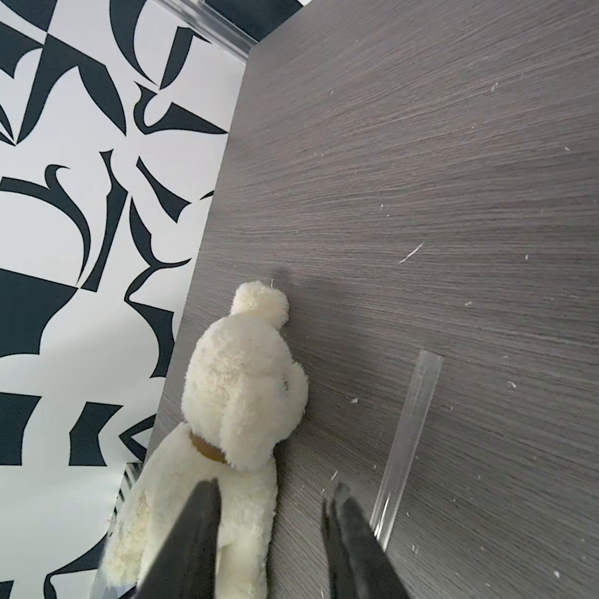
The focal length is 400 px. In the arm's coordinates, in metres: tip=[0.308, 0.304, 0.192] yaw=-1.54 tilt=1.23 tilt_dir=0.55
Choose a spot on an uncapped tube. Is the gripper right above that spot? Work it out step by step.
Uncapped tube: pixel (406, 438)
Spot straight below the gripper: (287, 500)
Gap right in the picture ≈ -0.099 m (measured parallel to the ground, though from here the point appears right of the landing spot)
Gap up in the picture ≈ 0.037 m
Picture right, in the arm's axes = (cos(yaw), sin(yaw)) = (cos(-1.54), sin(-1.54)) = (0.031, -1.000)
Picture up, in the arm's axes = (-sin(yaw), cos(yaw)) = (1.000, 0.031)
Move = gap right × picture right + gap up × picture up = -0.099 × (0.031, -1.000) + 0.037 × (1.000, 0.031) = (0.034, 0.100) m
Goal = tip + move = (0.308, 0.304) + (0.034, 0.100) = (0.342, 0.404) m
Distance to move = √(0.034² + 0.100²) = 0.106 m
Lined up (within 0.02 m)? 0.106 ≥ 0.02, so no
